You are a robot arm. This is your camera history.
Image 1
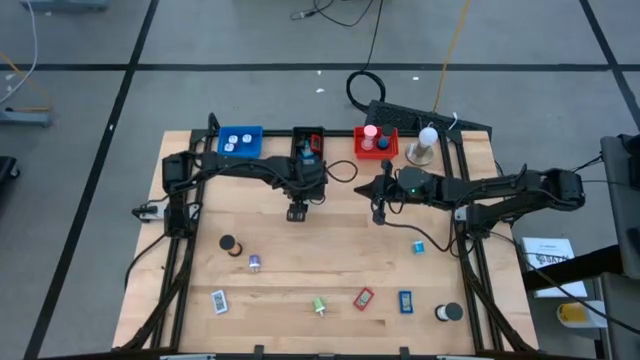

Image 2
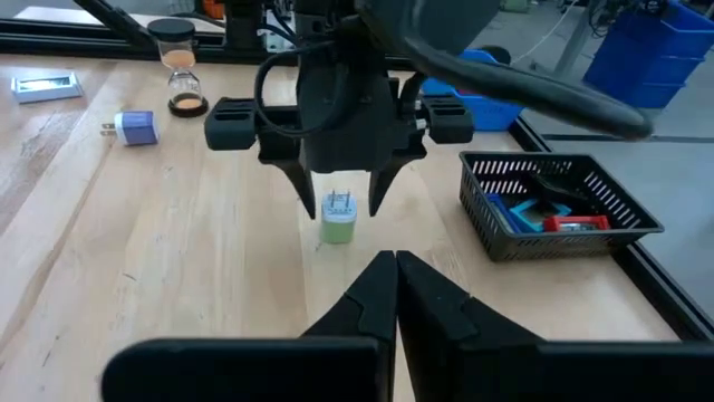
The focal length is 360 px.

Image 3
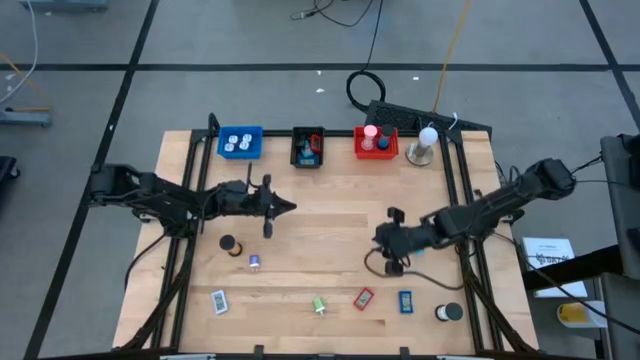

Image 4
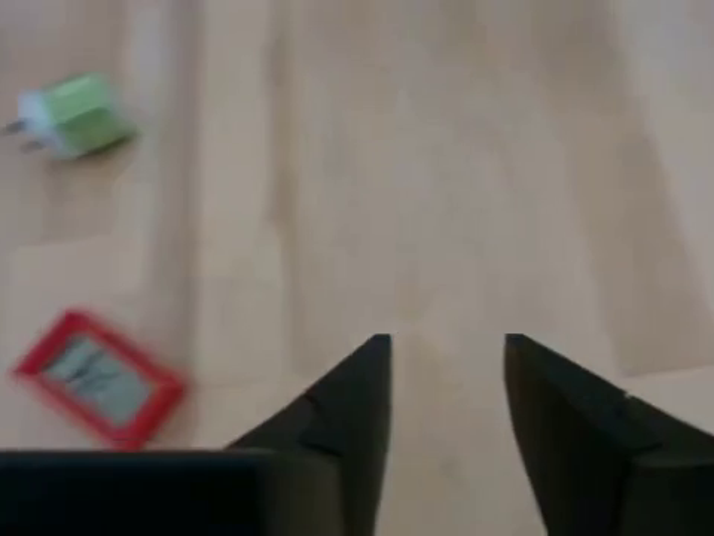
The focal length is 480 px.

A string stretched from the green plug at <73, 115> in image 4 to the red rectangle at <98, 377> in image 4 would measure 12.6 centimeters.
